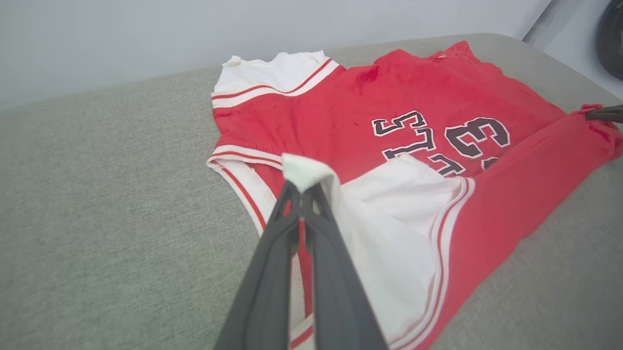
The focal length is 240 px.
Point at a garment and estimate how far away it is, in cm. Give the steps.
Pixel: (457, 157)
Edge pixels: (312, 53), (511, 252)
Apparent size = √((511 − 312)² + (252 − 53)²) = 281 px
Physical size ≈ 30.2 cm
Distance from the camera = focal length × physical size / apparent size = 240 × 30.2 / 281 = 25.8 cm
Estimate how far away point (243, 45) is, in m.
0.494
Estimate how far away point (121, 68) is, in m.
0.431
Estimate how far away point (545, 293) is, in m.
0.173
